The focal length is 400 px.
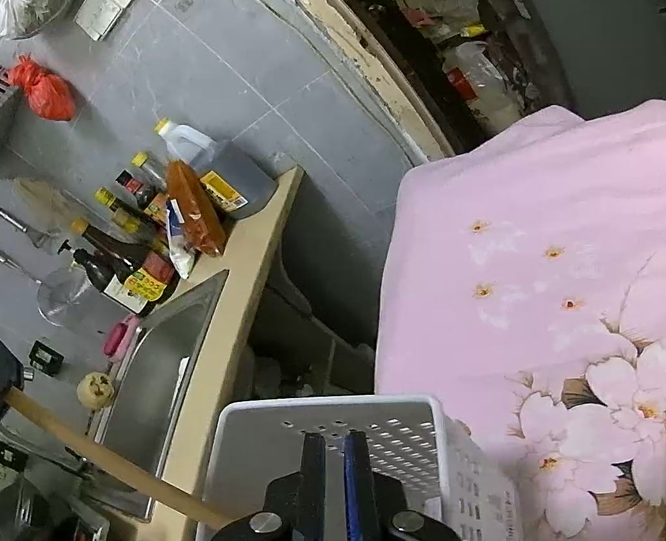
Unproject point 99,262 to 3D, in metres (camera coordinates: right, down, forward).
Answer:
(-0.504, -0.038, 0.751)

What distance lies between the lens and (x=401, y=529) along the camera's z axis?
6.7 centimetres

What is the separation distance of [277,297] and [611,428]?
2.397 feet

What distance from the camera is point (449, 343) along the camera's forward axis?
289mm

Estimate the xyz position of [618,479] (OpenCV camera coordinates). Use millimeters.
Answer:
(166, 109, 157)

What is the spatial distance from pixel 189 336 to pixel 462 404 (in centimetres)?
63.8

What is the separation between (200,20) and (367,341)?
92.7 centimetres

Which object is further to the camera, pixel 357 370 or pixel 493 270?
pixel 357 370

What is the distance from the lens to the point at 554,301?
0.25m

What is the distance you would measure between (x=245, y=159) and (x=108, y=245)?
33.3 centimetres

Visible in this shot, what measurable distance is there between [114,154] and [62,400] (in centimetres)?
55.6

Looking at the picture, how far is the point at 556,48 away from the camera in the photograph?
28.84 inches

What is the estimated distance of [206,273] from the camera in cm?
71.7

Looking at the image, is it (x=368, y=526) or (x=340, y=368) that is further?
(x=340, y=368)

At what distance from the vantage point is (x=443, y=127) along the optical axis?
732mm

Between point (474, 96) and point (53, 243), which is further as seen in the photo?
point (474, 96)

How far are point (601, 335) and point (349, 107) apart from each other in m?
0.56

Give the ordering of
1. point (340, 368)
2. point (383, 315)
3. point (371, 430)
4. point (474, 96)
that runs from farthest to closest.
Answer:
point (474, 96) > point (340, 368) > point (383, 315) > point (371, 430)

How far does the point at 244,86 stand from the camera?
0.63 metres

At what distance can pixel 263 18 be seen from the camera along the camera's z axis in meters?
0.53

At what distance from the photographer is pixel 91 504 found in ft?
1.59

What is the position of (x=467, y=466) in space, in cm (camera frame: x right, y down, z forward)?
(5.1, 7.0, 12.6)

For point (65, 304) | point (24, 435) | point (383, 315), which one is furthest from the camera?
point (65, 304)
